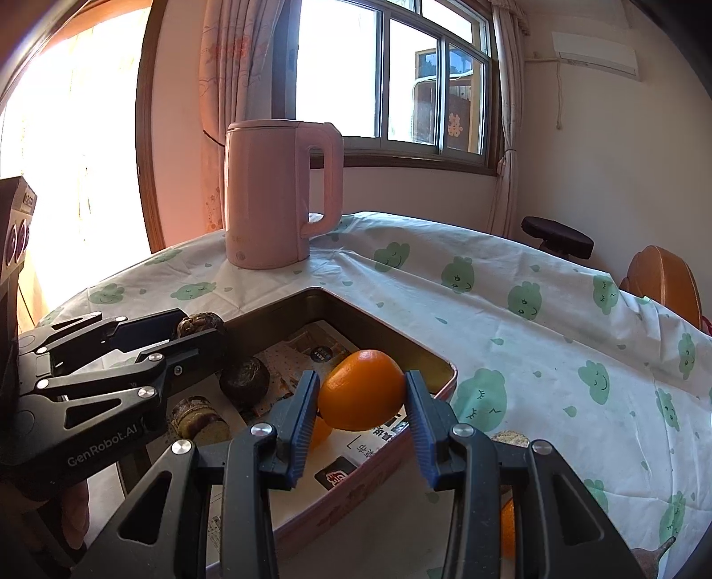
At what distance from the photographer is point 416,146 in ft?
4.620

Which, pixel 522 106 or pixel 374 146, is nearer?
pixel 374 146

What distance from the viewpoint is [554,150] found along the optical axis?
1.574 m

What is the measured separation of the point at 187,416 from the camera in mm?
131

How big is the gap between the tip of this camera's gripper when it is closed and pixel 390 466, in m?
0.052

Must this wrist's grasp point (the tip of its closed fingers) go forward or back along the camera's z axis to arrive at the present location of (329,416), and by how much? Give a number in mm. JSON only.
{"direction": "back", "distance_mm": 24}

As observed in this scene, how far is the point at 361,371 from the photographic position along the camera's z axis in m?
0.107

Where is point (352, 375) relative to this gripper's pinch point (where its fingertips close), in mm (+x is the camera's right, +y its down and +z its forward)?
(-4, -9, -22)

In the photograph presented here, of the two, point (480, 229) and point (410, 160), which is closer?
point (410, 160)

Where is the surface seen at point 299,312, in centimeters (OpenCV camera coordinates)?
(-5.4, 0.5, 24.5)

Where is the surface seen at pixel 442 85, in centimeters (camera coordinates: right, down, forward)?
(53.9, -143.8, 127.9)

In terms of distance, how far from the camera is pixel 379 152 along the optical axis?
126.7cm

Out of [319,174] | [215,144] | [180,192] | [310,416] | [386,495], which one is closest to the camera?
[310,416]

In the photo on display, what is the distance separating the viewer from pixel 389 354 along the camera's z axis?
0.207 meters

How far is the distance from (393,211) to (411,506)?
58.73 inches

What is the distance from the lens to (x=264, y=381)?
0.592 feet

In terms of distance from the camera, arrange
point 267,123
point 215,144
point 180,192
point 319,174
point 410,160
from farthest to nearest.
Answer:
1. point 410,160
2. point 319,174
3. point 180,192
4. point 215,144
5. point 267,123

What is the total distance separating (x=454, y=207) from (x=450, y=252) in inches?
63.93

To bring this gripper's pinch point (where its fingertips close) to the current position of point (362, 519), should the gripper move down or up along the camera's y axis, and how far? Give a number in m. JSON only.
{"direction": "down", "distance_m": 0.080}

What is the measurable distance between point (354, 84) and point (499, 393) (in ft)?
4.830

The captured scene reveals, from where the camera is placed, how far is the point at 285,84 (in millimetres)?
802

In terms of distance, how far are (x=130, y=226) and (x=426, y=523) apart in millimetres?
1184

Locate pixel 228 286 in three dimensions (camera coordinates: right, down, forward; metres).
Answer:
(-0.172, -0.027, 0.332)

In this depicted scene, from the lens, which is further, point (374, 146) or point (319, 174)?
point (374, 146)

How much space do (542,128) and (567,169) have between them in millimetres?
409

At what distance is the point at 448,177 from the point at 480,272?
1565 millimetres

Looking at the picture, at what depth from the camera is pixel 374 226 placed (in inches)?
15.81
